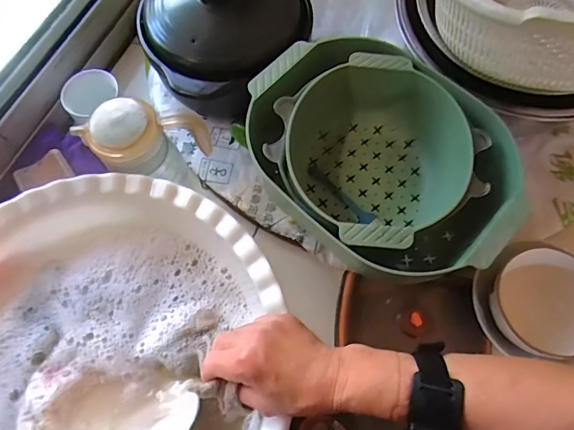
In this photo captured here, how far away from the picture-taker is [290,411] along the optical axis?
350mm

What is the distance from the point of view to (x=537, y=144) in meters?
0.63

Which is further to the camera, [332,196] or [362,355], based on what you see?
[332,196]

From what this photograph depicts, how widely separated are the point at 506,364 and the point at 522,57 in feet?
1.25

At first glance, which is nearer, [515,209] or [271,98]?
[515,209]

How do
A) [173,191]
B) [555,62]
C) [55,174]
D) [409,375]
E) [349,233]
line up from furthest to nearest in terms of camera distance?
[55,174], [555,62], [173,191], [349,233], [409,375]

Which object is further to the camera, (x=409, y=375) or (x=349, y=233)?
(x=349, y=233)

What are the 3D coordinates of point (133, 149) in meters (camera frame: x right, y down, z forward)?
(-0.167, -0.072, 0.486)

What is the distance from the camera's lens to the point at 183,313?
0.48 m

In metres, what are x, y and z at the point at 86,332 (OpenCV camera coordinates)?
(-0.214, 0.125, 0.475)

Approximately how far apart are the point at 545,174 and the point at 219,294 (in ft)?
1.54

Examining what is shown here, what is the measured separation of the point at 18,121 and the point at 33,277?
232mm

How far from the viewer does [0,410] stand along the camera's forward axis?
445 millimetres

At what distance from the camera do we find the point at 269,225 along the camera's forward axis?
573mm

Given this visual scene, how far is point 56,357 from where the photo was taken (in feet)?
1.53

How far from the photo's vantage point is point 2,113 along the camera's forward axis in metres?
0.58

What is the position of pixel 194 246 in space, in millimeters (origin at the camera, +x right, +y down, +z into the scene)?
(-107, 36, 512)

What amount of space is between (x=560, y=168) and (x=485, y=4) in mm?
317

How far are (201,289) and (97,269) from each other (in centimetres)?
11.6

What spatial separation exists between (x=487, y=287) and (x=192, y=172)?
0.40 m

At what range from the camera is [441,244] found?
537 mm

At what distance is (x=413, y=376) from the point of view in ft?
1.10

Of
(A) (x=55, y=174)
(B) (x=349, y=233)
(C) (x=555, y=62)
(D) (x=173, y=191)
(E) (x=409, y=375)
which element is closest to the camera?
(E) (x=409, y=375)
